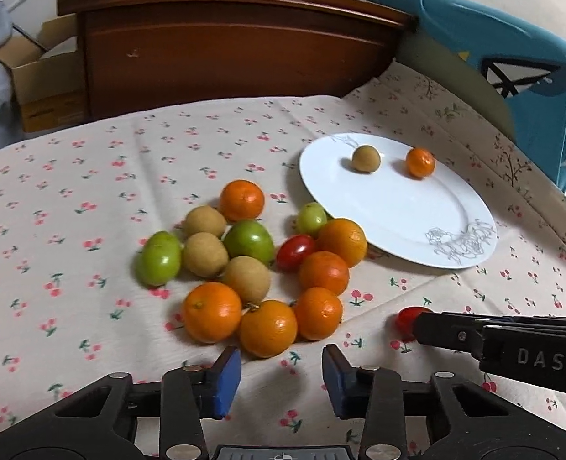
- greater camera distance (pixel [537, 243], pixel [375, 275]): Pixel [537, 243]
- pixel [394, 14] compared to pixel [189, 18], nearer: Pixel [189, 18]
- pixel [536, 95] camera range: 28 centimeters
- pixel [457, 326] distance from viewpoint: 15 centimeters
- pixel [181, 122] z-depth: 36 centimeters
- point-to-point distance pixel [536, 95]–pixel [457, 326]: 31 centimeters
